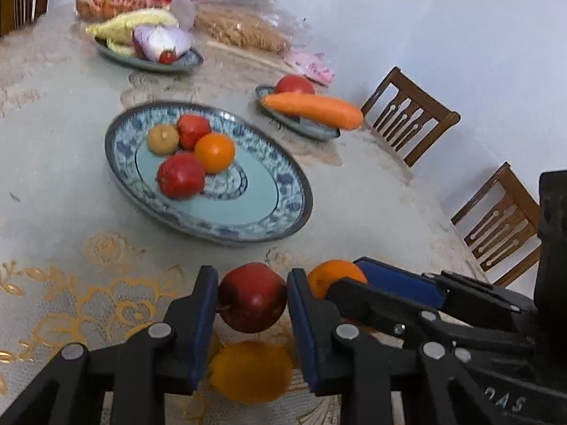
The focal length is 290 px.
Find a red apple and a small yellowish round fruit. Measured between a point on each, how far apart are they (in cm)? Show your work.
Red apple: at (252, 293), depth ~ 11.8 cm
Small yellowish round fruit: at (162, 138), depth ~ 21.1 cm
Offset across the image ~ 10.9 cm
Depth offset = 21.1 - 11.8 = 9.3 cm
Distance = sqrt(offset across the image**2 + depth offset**2) = sqrt(10.9**2 + 9.3**2) = 14.3 cm
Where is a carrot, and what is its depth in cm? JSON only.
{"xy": [328, 111], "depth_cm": 39.4}
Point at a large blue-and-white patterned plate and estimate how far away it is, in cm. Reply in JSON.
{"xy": [260, 200], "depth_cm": 23.5}
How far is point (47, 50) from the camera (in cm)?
29.3
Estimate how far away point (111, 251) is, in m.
0.15
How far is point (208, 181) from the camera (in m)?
0.23
